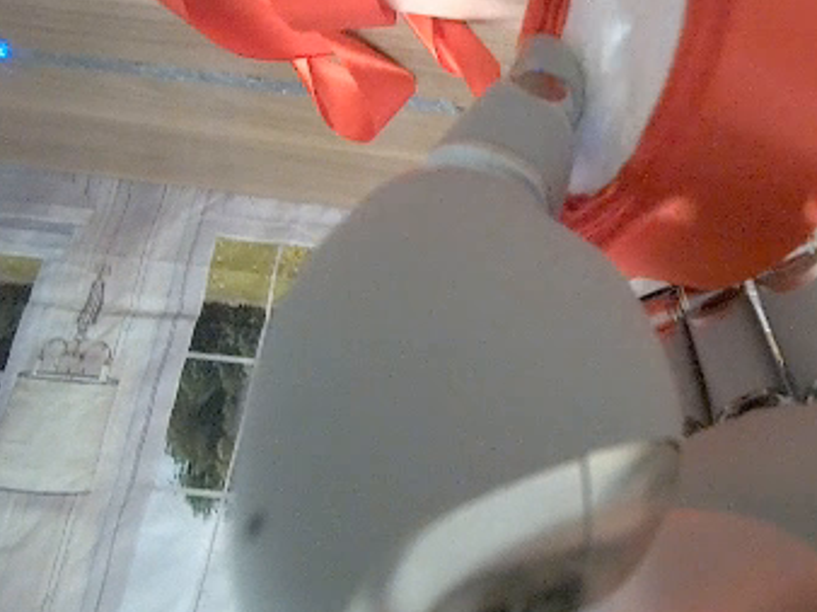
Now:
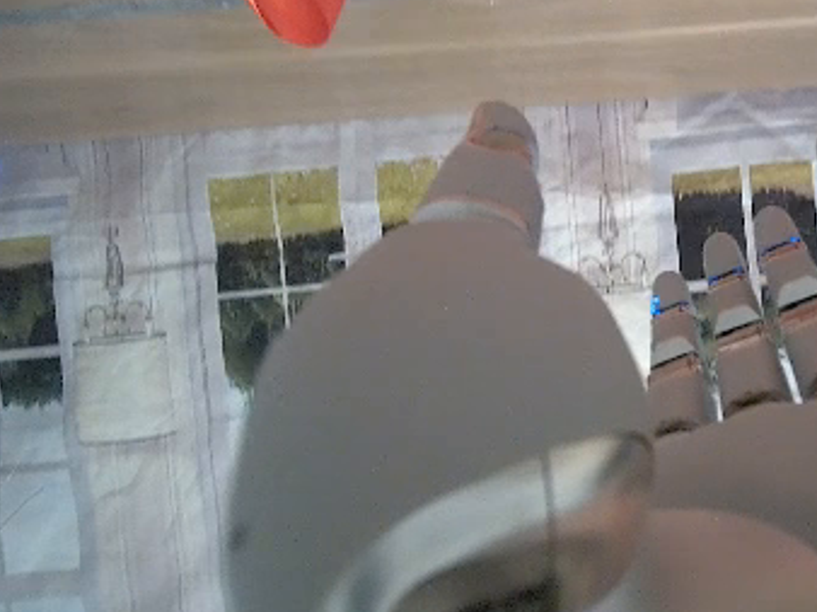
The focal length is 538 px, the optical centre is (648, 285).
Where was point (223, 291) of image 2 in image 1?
[194, 350]
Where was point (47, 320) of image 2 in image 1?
[2, 344]
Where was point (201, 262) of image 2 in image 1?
[182, 316]
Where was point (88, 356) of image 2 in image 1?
[28, 390]
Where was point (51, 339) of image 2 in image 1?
out of view
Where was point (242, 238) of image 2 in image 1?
[232, 301]
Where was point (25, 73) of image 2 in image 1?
[78, 110]
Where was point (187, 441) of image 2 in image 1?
[97, 505]
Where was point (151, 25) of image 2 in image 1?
[210, 94]
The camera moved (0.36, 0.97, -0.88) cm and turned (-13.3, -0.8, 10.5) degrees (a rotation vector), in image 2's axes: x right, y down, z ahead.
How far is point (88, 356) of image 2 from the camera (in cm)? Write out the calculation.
In image 1: (28, 390)
Lens distortion: small, but non-square pixels can throw off triangulation
Depth by eye ≈ 62.2 cm
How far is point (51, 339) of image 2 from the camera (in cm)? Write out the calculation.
In image 1: out of view, so can't triangulate
Depth by eye ≈ 62.4 cm
